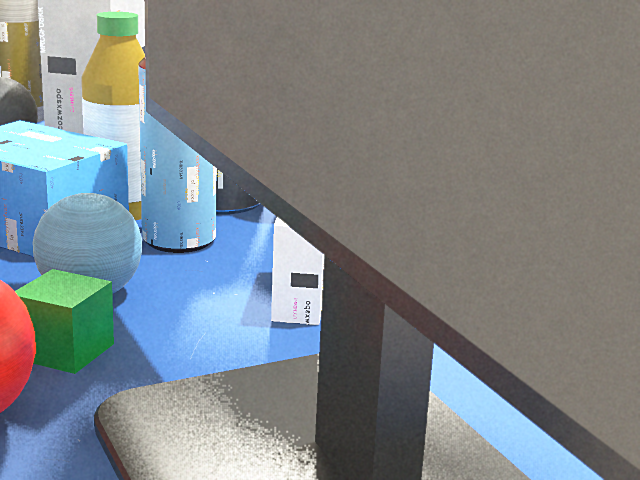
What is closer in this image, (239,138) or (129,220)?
(239,138)

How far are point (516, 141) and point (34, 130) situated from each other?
542 mm

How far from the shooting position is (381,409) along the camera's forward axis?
1.393ft

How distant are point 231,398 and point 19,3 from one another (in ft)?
1.997

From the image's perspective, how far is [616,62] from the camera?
0.258m

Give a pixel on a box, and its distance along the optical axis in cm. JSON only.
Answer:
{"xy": [52, 175], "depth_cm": 68.3}

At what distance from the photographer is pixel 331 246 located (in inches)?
16.62

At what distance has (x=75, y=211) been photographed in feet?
2.018

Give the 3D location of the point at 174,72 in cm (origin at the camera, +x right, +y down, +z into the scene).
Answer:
(-8.2, -9.4, 57.7)

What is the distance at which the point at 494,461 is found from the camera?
477mm

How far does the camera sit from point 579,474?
48.8 cm

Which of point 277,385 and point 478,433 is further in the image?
point 277,385

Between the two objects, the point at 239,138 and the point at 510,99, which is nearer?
the point at 510,99

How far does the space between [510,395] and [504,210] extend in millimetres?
58

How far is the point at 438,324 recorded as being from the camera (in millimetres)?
353

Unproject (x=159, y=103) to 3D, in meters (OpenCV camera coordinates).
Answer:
(-0.095, -0.081, 0.610)

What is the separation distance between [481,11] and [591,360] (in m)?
0.108

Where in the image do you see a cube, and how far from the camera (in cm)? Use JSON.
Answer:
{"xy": [69, 318], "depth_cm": 54.6}

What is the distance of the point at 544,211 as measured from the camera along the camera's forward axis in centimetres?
29.2
